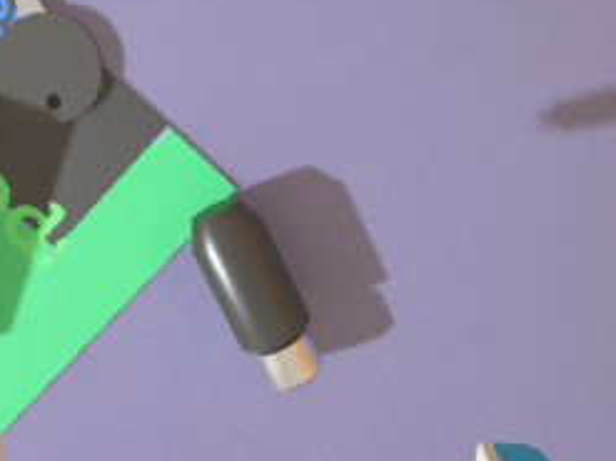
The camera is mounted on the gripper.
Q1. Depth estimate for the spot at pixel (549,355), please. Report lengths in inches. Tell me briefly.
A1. Seen from the camera, the spot at pixel (549,355) lies at a depth of 7.7 in.

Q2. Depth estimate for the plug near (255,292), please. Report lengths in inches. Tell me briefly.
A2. Seen from the camera, the plug near (255,292) lies at a depth of 6.6 in.

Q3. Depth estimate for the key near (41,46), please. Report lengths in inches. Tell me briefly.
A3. Seen from the camera, the key near (41,46) lies at a depth of 6.4 in.

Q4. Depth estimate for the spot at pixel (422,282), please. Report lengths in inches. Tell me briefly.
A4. Seen from the camera, the spot at pixel (422,282) lies at a depth of 7.4 in.

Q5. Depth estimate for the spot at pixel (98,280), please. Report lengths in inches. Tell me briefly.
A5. Seen from the camera, the spot at pixel (98,280) lies at a depth of 7.2 in.

